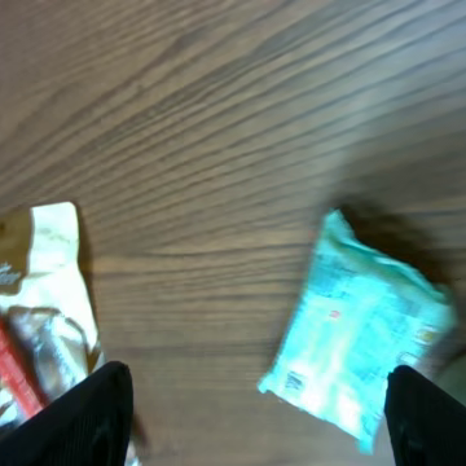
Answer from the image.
With focus locked on the snack pouch at column 14, row 250, does the teal packet at column 374, row 315 sit behind the focus or in front of the focus?
A) behind the focus
B) in front of the focus
Answer:
B)
Should I advise someone starting from the snack pouch at column 14, row 250 to search to the right in the image for the teal packet at column 374, row 315?
A) yes
B) no
Answer:
A)
Would the teal packet at column 374, row 315 need a longer hook than the snack pouch at column 14, row 250 to pull it in to the camera?
A) no
B) yes
Answer:
A)
If the teal packet at column 374, row 315 slid into the snack pouch at column 14, row 250, which way would the snack pouch at column 14, row 250 get knocked from the camera's view, right or left?
A) left
B) right
Answer:
A)
